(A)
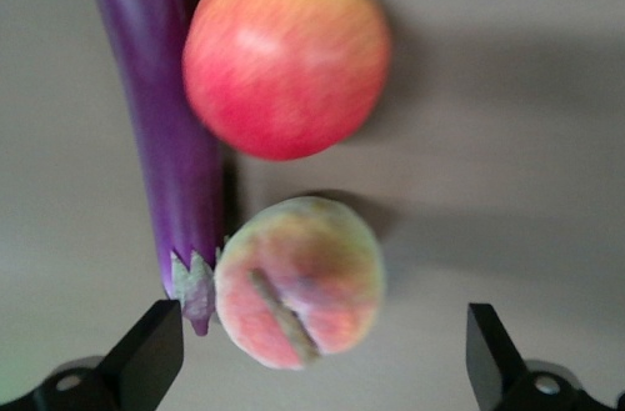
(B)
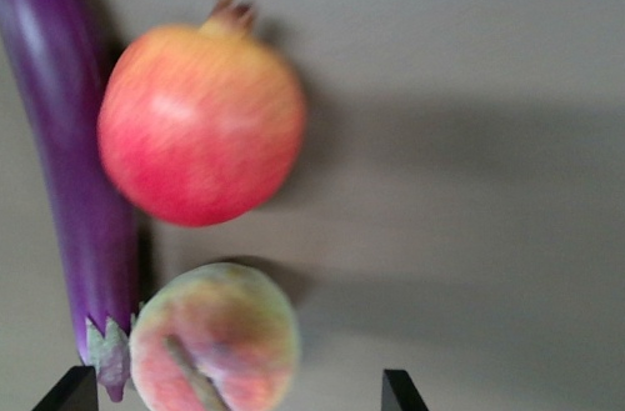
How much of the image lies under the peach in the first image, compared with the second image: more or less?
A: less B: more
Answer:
B
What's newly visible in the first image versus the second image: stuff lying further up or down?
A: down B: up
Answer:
A
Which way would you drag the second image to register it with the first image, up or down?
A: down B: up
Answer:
B
